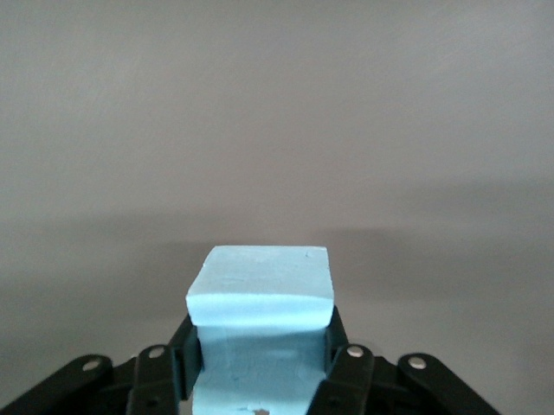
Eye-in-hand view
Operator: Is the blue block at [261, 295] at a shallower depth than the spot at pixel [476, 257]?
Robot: Yes
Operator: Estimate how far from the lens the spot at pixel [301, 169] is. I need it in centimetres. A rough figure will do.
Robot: I'd say 31 cm.
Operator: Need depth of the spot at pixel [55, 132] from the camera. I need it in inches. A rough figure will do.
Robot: About 12 in from the camera.
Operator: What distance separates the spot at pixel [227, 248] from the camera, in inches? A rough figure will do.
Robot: Roughly 7 in from the viewpoint.
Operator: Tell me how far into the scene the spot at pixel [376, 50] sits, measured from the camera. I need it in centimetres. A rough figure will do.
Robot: It's roughly 28 cm from the lens.
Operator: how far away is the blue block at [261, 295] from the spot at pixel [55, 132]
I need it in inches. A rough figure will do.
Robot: I get 11 in.
